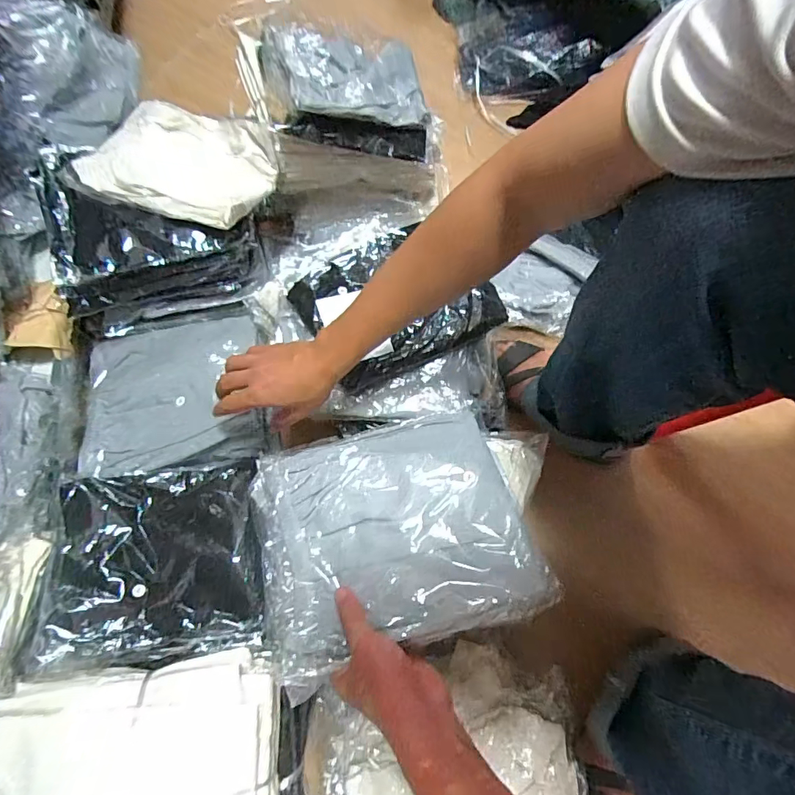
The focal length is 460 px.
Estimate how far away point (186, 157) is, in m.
0.599
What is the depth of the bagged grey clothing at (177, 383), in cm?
63.3
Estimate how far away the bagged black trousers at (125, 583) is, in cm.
52.0
